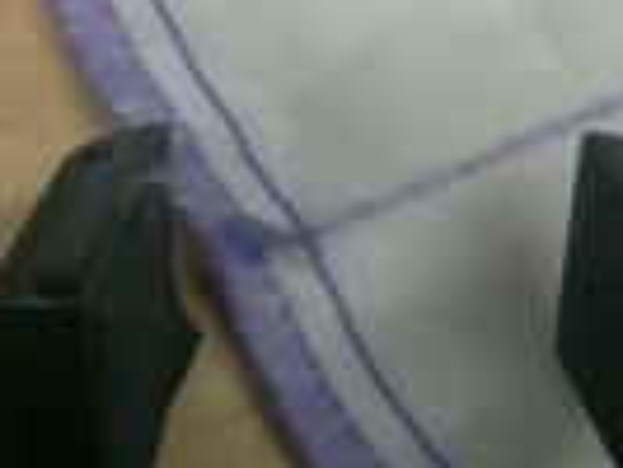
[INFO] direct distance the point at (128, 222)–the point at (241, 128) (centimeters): 4.2
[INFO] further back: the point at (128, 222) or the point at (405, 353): point at (405, 353)
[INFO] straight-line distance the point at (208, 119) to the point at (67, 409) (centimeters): 5.7
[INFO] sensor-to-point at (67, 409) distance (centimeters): 7.1
